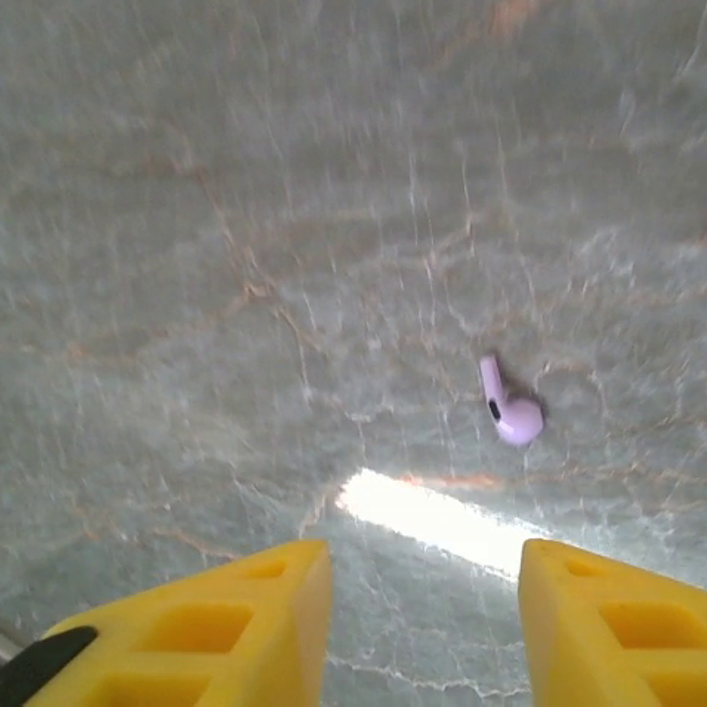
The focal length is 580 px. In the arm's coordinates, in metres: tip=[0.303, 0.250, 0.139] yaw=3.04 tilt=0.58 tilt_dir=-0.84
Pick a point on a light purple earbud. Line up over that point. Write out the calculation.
Light purple earbud: pixel (516, 417)
Going straight down, the gripper lands at: (576, 425)
Error right in the image ≈ -0.018 m
Error up in the image ≈ 0.003 m
Image right, in the arm's axes = (cos(yaw), sin(yaw)) = (cos(3.04), sin(3.04)) = (-0.995, 0.101)
Image up, in the arm's axes = (-sin(yaw), cos(yaw)) = (-0.101, -0.995)
Move = error right · image right + error up · image up = -0.018 · (-0.995, 0.101) + 0.003 · (-0.101, -0.995) = (0.018, -0.005) m
Goal = tip + move = (0.303, 0.250) + (0.018, -0.005) = (0.321, 0.245) m
Length of the move = √(0.018² + (-0.005)²) = 0.019 m
Lined up already (within 0.02 m)? 0.019 < 0.02, so yes
